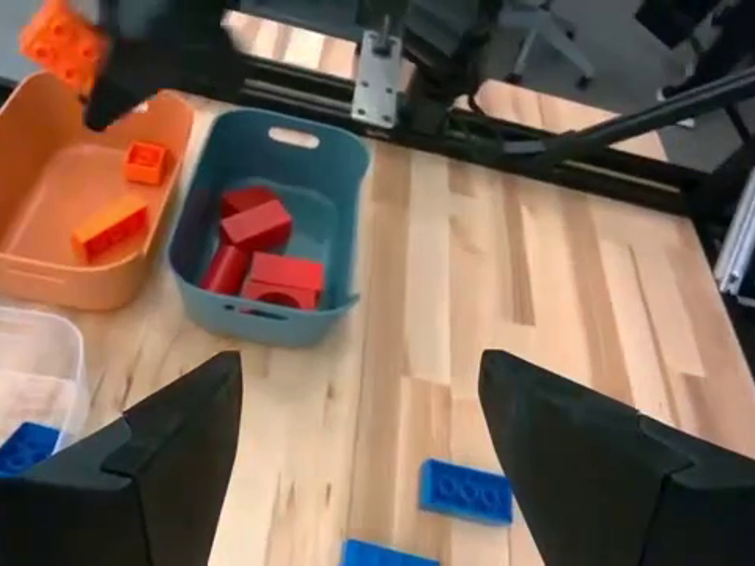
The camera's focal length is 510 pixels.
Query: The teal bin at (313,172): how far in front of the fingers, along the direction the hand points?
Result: Approx. 415 millimeters
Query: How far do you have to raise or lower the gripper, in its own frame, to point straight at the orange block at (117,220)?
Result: Down by 37 millimeters
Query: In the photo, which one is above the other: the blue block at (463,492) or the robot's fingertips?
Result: The robot's fingertips
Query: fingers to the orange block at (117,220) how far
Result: Approx. 366 millimeters
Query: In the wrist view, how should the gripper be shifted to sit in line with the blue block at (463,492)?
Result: Right by 97 millimeters, then down by 208 millimeters
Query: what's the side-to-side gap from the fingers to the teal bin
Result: Left by 11 millimeters
